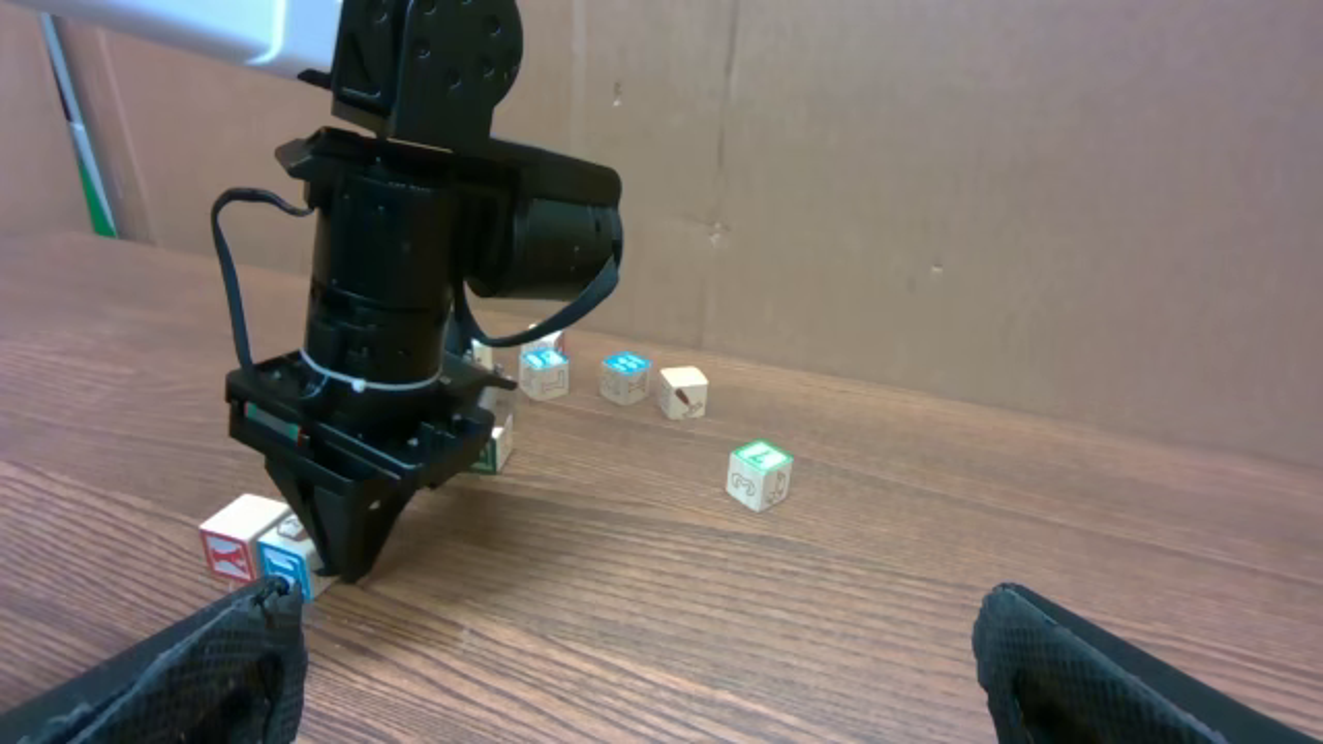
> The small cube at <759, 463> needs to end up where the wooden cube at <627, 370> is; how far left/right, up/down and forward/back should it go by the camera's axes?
left 3.4 inches, up 2.3 inches and forward 4.4 inches
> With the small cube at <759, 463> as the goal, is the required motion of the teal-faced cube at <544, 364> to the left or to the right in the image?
right
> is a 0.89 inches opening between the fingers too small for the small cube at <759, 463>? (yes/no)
yes
